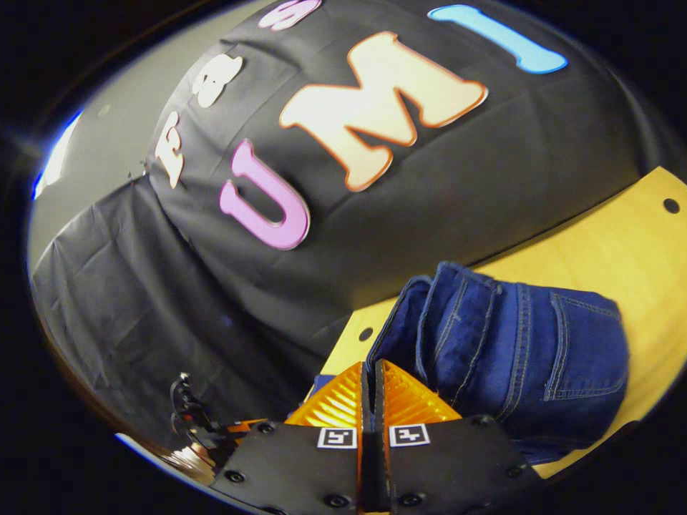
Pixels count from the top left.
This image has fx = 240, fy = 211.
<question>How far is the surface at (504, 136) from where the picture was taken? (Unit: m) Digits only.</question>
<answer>0.21</answer>
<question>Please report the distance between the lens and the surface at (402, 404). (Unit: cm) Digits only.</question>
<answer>8</answer>
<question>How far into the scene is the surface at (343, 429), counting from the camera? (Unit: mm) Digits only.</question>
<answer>59</answer>
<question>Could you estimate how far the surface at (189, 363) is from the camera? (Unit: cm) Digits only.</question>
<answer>64</answer>
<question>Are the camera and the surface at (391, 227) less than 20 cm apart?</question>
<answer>Nope</answer>
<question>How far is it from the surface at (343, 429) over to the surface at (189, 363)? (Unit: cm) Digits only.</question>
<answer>92</answer>
